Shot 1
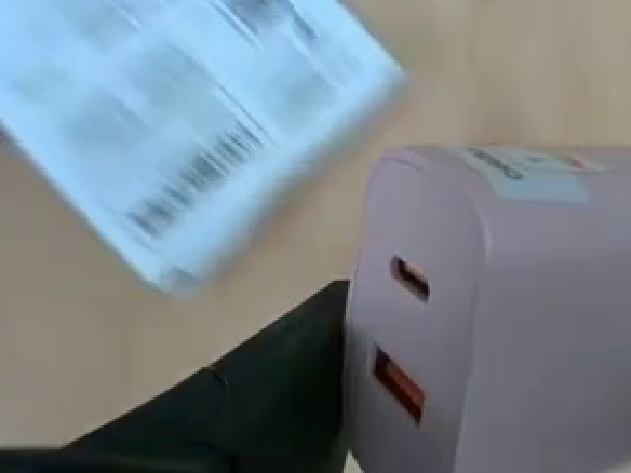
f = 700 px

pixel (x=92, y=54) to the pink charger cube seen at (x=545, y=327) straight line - 14 centimeters
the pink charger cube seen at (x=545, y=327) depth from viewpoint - 7 centimeters
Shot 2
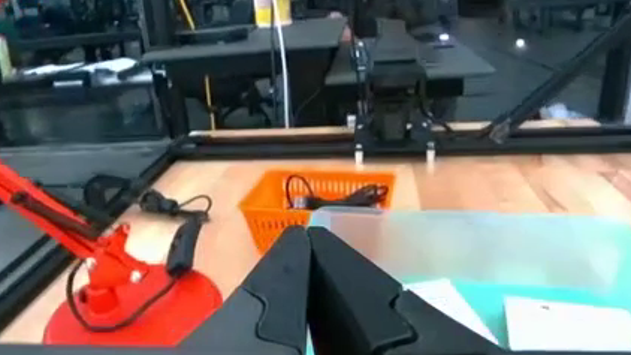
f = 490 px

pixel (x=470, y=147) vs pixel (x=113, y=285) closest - Pixel (x=113, y=285)
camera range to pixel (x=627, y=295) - 40 centimeters
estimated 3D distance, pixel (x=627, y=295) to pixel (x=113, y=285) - 40 centimeters
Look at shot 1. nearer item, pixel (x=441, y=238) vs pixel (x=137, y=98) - Pixel (x=441, y=238)
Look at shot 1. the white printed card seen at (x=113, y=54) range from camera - 18 centimeters
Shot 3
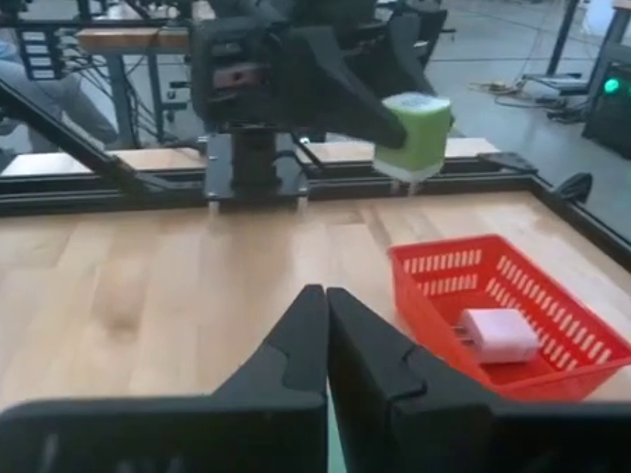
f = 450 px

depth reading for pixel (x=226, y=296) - 42 centimeters
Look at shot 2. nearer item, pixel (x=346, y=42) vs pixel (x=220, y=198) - Pixel (x=220, y=198)
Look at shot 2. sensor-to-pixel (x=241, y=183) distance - 70 centimeters
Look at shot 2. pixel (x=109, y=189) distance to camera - 65 centimeters
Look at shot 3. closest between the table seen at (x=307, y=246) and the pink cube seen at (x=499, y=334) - The pink cube
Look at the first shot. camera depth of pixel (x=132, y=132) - 18 centimeters
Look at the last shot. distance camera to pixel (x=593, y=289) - 46 centimeters
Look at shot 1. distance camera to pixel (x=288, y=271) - 20 centimeters
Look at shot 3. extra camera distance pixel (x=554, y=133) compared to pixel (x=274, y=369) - 372 centimeters
